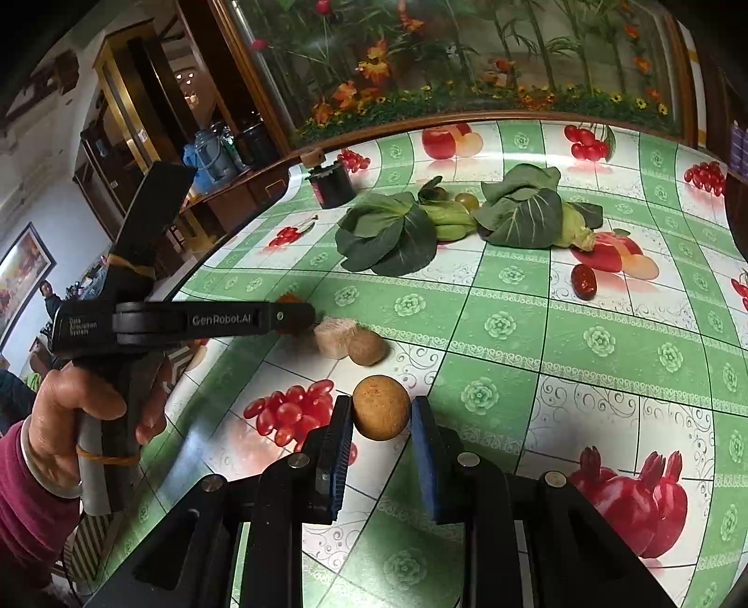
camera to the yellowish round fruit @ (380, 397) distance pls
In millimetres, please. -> 113 millimetres.
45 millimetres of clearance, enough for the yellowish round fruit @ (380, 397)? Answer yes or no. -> Yes.
